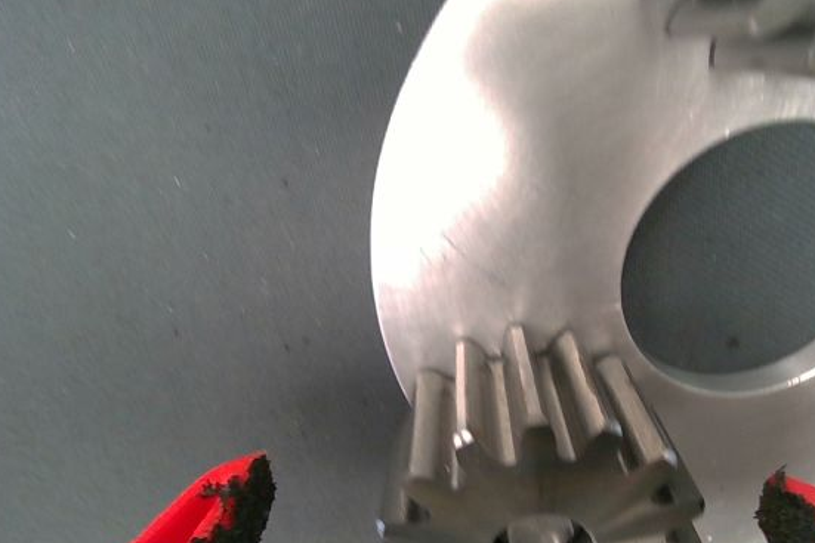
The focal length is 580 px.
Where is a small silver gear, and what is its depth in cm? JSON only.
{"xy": [542, 503], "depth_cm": 8.3}
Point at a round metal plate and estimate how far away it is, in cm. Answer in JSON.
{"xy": [552, 105], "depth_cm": 8.4}
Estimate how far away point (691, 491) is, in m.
0.086
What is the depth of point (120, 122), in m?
0.094
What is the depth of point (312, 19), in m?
0.088
